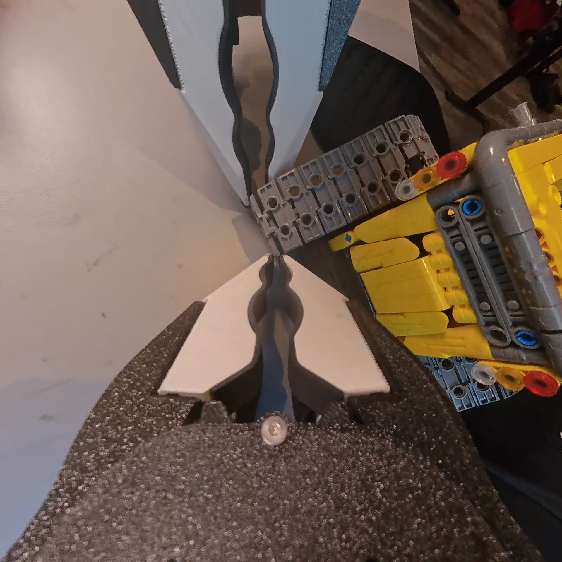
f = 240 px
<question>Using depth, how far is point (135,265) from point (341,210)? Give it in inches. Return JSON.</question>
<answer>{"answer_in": 4.4}</answer>
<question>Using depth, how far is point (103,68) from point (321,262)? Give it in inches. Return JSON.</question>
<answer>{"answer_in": 6.9}</answer>
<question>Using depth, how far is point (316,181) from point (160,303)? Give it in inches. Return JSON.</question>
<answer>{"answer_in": 4.1}</answer>
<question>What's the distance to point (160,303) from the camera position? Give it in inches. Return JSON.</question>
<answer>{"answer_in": 5.0}</answer>
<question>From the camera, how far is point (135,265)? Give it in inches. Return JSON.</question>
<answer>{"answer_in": 4.9}</answer>
